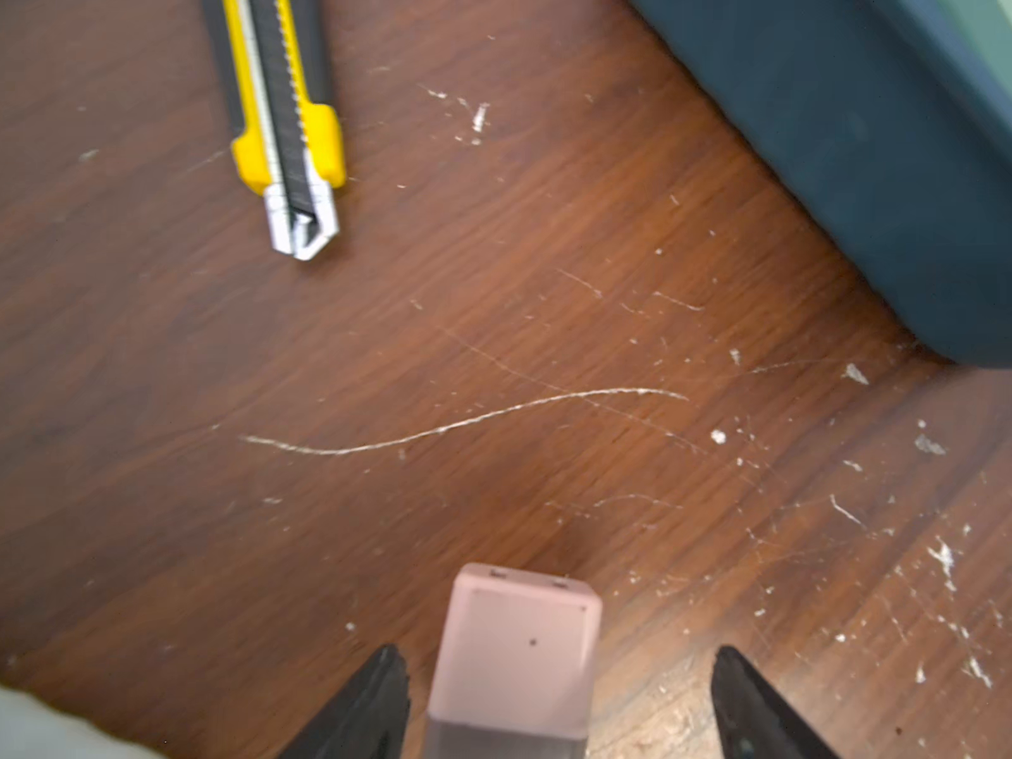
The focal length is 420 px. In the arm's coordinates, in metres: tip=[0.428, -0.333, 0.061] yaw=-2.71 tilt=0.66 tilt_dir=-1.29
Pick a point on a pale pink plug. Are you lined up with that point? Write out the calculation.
Pale pink plug: at (517, 664)
Where the gripper would land if lowered straight down: (547, 639)
Offset right in the image ~ -0.008 m
Offset up in the image ~ -0.005 m
Image right, in the arm's axes = (cos(yaw), sin(yaw)) = (cos(-2.71), sin(-2.71)) = (-0.908, -0.418)
Image up, in the arm's axes = (-sin(yaw), cos(yaw)) = (0.418, -0.908)
Move = offset right * image right + offset up * image up = -0.008 * (-0.908, -0.418) + (-0.005) * (0.418, -0.908) = (0.005, 0.008) m
Goal = tip + move = (0.428, -0.333) + (0.005, 0.008) = (0.433, -0.325) m
Length of the move = sqrt(0.005**2 + 0.008**2) = 0.009 m
Lined up (within 0.02 m)? 0.009 < 0.02, so yes
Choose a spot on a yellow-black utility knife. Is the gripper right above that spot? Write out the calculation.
Yellow-black utility knife: at (285, 131)
Where the gripper would land if lowered straight down: (547, 639)
Offset right in the image ~ -0.080 m
Offset up in the image ~ 0.135 m
Image right, in the arm's axes = (cos(yaw), sin(yaw)) = (cos(-2.71), sin(-2.71)) = (-0.908, -0.418)
Image up, in the arm's axes = (-sin(yaw), cos(yaw)) = (0.418, -0.908)
Move = offset right * image right + offset up * image up = -0.080 * (-0.908, -0.418) + 0.135 * (0.418, -0.908) = (0.129, -0.089) m
Goal = tip + move = (0.428, -0.333) + (0.129, -0.089) = (0.557, -0.422) m
Length of the move = sqrt(0.129**2 + (-0.089)**2) = 0.157 m
Lined up (within 0.02 m)? 0.157 >= 0.02, so no
